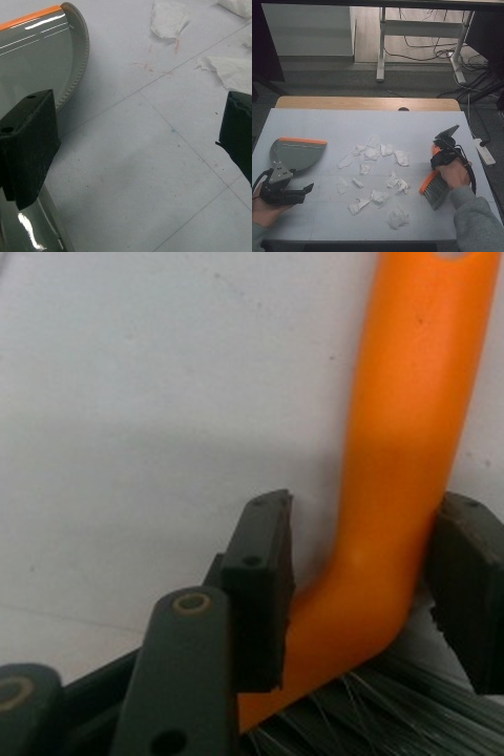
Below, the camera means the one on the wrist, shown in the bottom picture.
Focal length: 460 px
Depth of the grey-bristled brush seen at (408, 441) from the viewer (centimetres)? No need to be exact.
The camera is 9cm from the grey-bristled brush seen at (408, 441).
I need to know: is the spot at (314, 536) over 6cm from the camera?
Yes.
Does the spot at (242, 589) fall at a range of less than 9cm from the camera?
Yes.
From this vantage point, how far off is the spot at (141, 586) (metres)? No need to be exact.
Around 0.12m.
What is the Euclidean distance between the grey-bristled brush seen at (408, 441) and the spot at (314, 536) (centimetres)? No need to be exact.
Looks like 3cm.
